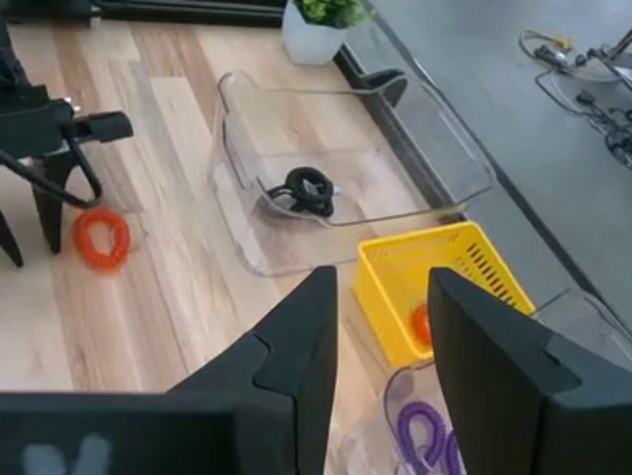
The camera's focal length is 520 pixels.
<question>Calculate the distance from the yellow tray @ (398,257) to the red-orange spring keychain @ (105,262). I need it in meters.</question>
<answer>0.264</answer>
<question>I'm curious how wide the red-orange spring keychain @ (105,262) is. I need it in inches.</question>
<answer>1.7</answer>
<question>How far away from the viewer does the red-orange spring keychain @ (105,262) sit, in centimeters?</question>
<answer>42.3</answer>
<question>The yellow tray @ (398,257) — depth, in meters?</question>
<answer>0.508</answer>
